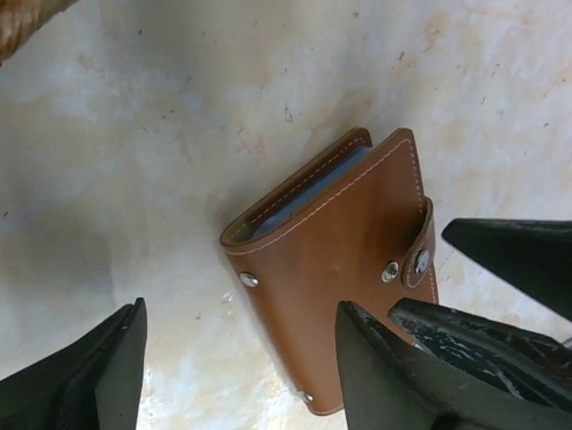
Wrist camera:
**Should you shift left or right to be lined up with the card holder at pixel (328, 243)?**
right

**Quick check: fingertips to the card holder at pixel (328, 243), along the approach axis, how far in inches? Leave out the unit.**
1.3

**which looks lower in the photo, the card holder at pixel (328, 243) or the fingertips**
the fingertips

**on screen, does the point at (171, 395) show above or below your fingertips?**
below

